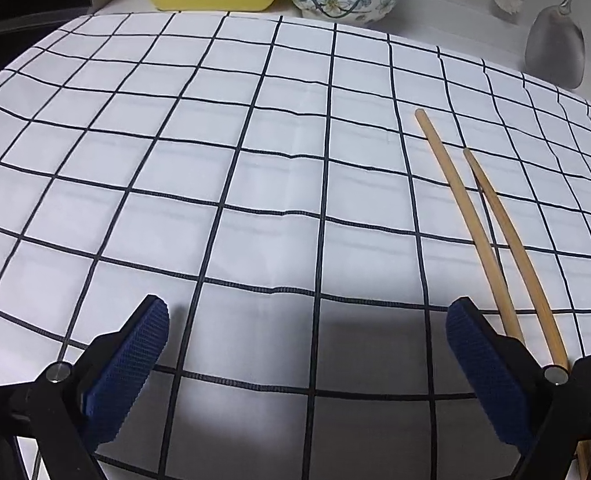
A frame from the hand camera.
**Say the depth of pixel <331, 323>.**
about 0.135 m

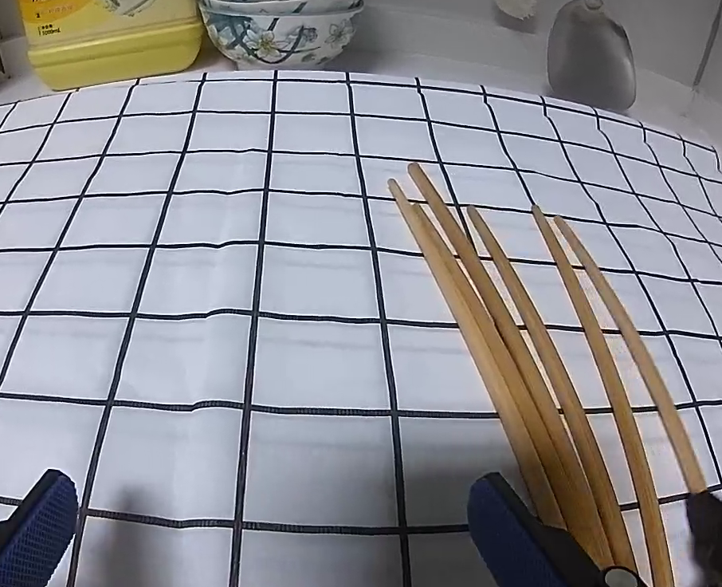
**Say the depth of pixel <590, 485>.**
about 0.144 m

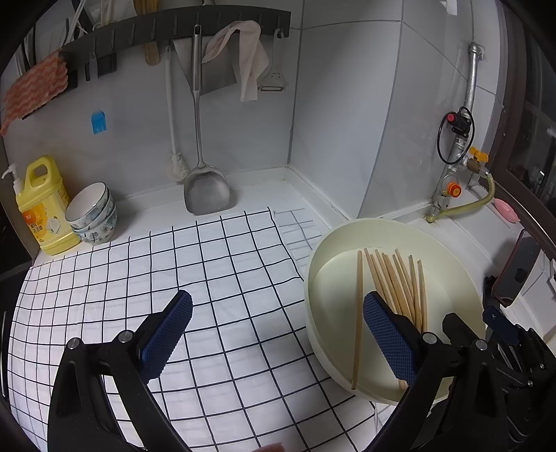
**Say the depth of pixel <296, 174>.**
about 0.515 m

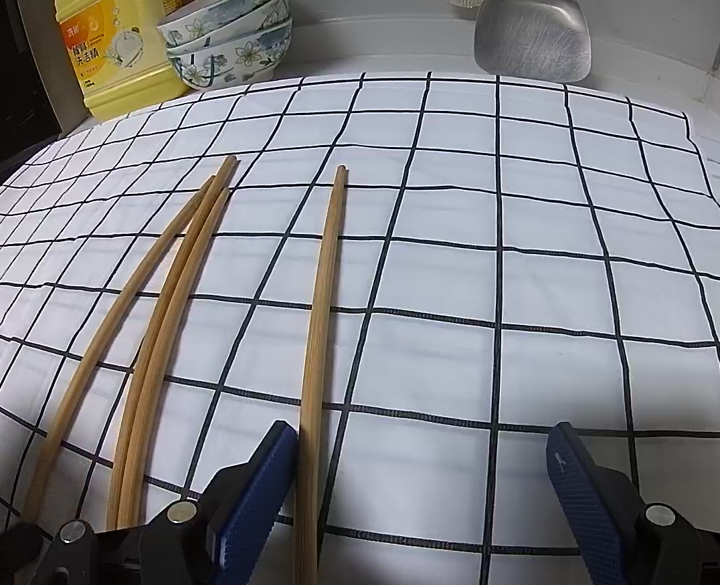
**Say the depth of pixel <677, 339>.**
about 0.124 m

